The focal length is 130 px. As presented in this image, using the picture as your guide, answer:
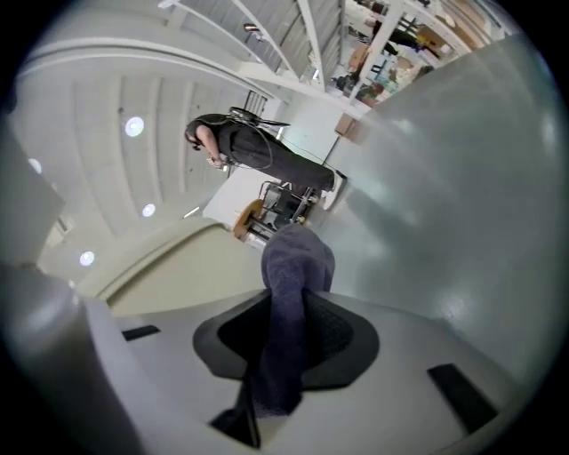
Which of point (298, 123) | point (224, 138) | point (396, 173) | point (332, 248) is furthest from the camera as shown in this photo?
point (298, 123)

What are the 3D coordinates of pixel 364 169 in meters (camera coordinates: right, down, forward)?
(0.525, -0.359, 0.790)

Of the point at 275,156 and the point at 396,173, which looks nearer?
the point at 396,173

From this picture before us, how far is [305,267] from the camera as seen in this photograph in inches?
4.20

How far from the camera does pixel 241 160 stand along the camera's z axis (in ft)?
3.392

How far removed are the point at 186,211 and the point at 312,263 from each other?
756.4cm

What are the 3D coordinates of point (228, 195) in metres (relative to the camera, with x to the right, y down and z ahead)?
(-1.963, -0.959, 4.377)

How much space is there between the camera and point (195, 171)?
596.9cm

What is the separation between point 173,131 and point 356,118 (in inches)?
247.42

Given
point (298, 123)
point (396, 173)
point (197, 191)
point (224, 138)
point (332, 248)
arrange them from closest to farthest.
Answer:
point (396, 173), point (332, 248), point (224, 138), point (298, 123), point (197, 191)

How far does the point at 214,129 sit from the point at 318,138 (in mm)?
4897

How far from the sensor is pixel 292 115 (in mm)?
4434

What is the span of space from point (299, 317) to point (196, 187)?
28.346 ft

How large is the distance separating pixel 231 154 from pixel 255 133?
0.262m

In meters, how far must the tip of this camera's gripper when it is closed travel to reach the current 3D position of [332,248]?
0.659

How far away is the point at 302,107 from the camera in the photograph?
416.8 cm

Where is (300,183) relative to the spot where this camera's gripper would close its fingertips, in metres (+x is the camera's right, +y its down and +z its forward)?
(0.127, -0.383, 0.986)

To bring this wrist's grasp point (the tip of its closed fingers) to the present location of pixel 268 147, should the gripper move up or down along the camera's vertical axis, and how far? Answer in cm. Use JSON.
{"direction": "up", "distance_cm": 63.4}

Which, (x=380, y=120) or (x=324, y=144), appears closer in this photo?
(x=380, y=120)

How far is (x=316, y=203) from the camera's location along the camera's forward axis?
1.977 metres

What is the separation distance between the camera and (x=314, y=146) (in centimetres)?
486.9

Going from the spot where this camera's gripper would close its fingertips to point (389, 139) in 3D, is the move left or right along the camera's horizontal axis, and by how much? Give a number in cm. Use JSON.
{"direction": "right", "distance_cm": 59.7}

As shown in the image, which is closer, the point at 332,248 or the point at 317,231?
the point at 332,248

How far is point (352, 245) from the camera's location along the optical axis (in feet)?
1.728

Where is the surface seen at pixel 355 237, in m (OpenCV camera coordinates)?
(0.299, 0.065, 0.538)

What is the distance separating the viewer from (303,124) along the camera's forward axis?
178.44 inches

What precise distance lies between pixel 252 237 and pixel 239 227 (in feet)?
4.411
